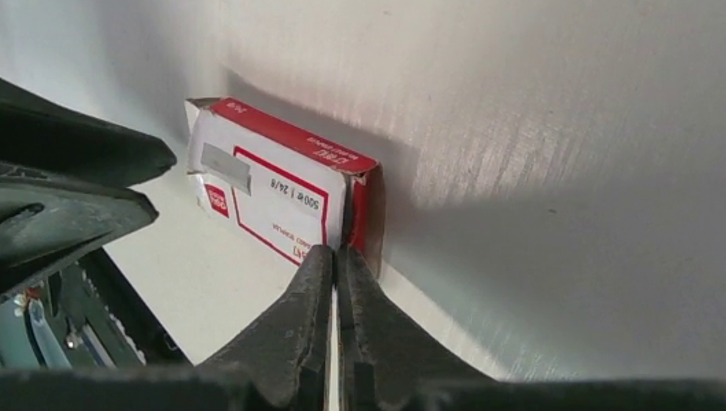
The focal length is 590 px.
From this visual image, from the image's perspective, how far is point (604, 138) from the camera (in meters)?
0.10

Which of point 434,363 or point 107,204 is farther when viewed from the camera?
point 107,204

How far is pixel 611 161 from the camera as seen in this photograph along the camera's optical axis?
103 mm

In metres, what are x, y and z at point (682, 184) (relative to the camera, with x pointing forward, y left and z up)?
(0.095, -0.051, 0.003)

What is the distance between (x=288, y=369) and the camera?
0.07 metres

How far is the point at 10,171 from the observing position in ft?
0.60

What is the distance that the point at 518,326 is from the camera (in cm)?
12.8

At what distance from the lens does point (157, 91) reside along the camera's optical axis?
0.757ft

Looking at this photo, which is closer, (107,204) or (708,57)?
(708,57)

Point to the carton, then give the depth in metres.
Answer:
(283, 189), 0.154 metres

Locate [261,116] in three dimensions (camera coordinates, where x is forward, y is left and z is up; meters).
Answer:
(0.169, 0.030, 0.026)

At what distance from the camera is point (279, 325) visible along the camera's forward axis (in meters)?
0.09

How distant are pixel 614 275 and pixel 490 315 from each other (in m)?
0.03

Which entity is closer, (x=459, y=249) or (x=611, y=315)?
(x=611, y=315)

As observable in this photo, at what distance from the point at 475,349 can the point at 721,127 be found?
7.2 cm

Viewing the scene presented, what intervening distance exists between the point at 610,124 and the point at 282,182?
0.271ft

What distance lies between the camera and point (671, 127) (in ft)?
0.31
